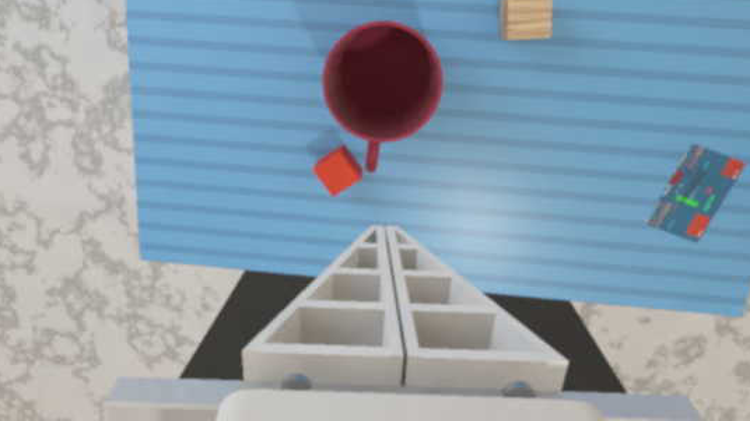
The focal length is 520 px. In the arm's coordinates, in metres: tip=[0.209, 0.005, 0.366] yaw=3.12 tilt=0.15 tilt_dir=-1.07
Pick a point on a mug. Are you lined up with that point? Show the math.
Mug: pixel (382, 84)
Going straight down, the gripper lands at: (393, 89)
Gap right in the picture ≈ -0.010 m
Gap up in the picture ≈ 0.004 m
Picture right, in the arm's axes = (cos(yaw), sin(yaw)) = (cos(3.12), sin(3.12)) = (-1.000, 0.022)
Picture up, in the arm's axes = (-sin(yaw), cos(yaw)) = (-0.022, -1.000)
Move = gap right * picture right + gap up * picture up = -0.010 * (-1.000, 0.022) + 0.004 * (-0.022, -1.000) = (0.010, -0.004) m
Goal = tip + move = (0.209, 0.005) + (0.010, -0.004) = (0.219, 0.001) m
Length of the move = sqrt(0.010^2 + (-0.004)^2) = 0.011 m
Lined up (within 0.02 m)? 0.011 < 0.02, so yes
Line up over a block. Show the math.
Block: pixel (337, 169)
Going straight down, the gripper lands at: (393, 89)
Gap right in the picture ≈ -0.046 m
Gap up in the picture ≈ -0.072 m
Picture right, in the arm's axes = (cos(yaw), sin(yaw)) = (cos(3.12), sin(3.12)) = (-1.000, 0.022)
Picture up, in the arm's axes = (-sin(yaw), cos(yaw)) = (-0.022, -1.000)
Move = gap right * picture right + gap up * picture up = -0.046 * (-1.000, 0.022) + (-0.072) * (-0.022, -1.000) = (0.048, 0.071) m
Goal = tip + move = (0.209, 0.005) + (0.048, 0.071) = (0.257, 0.076) m
Length of the move = sqrt(0.048^2 + 0.071^2) = 0.086 m
Lined up already (within 0.02 m)? 0.086 >= 0.02, so no
